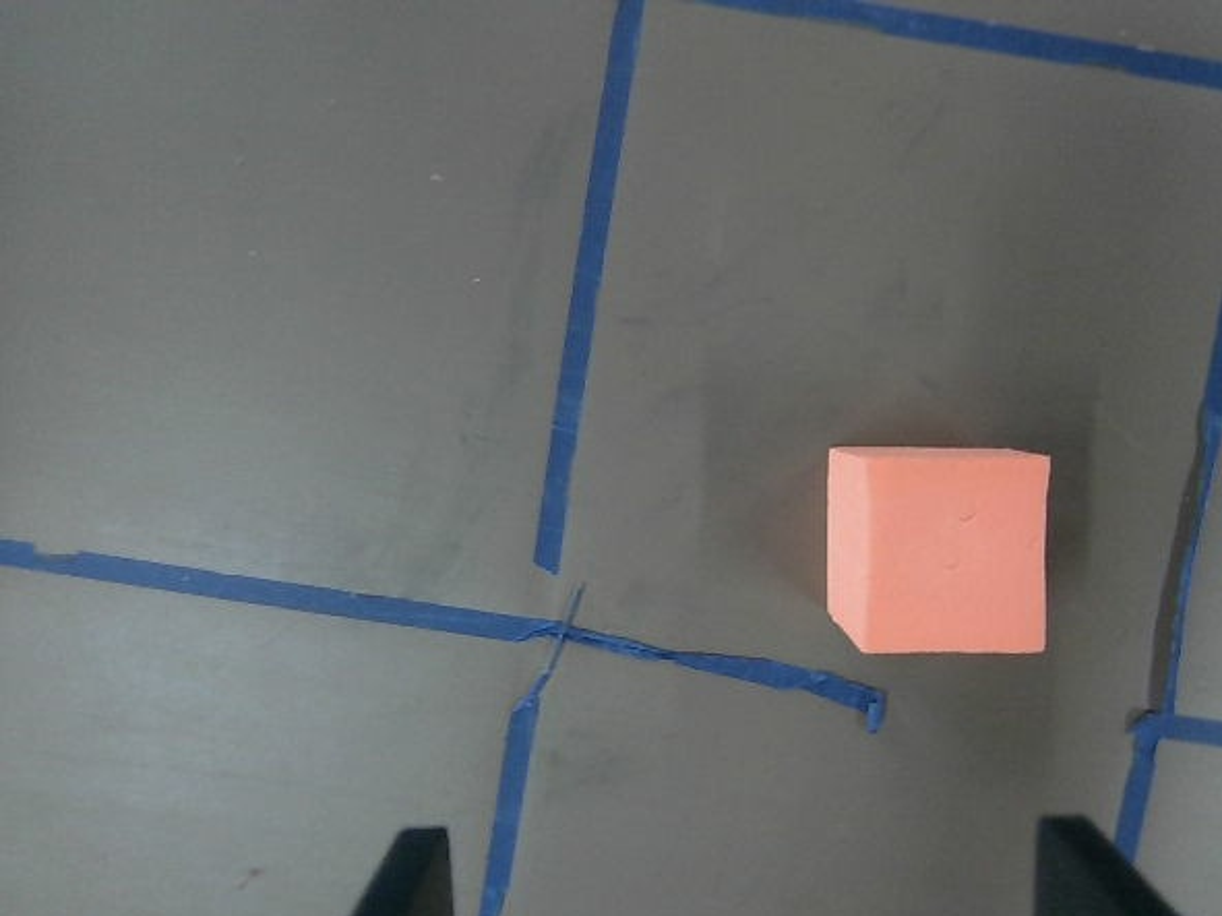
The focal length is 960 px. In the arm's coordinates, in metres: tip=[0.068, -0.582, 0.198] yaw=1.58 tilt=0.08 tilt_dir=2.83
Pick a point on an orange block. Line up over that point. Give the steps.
Orange block: at (935, 528)
Going straight down, the gripper lands at: (689, 639)
Offset right in the picture ≈ 0.074 m
Offset up in the picture ≈ 0.043 m
Picture right, in the arm's axes = (cos(yaw), sin(yaw)) = (cos(1.58), sin(1.58)) = (-0.009, 1.000)
Picture up, in the arm's axes = (-sin(yaw), cos(yaw)) = (-1.000, -0.009)
Move = offset right × picture right + offset up × picture up = 0.074 × (-0.009, 1.000) + 0.043 × (-1.000, -0.009) = (-0.044, 0.074) m
New position = tip + move = (0.068, -0.582) + (-0.044, 0.074) = (0.024, -0.508) m
Length of the move = √((-0.044)² + 0.074²) = 0.086 m
Lined up before the move (within 0.02 m)? 0.086 ≥ 0.02, so no
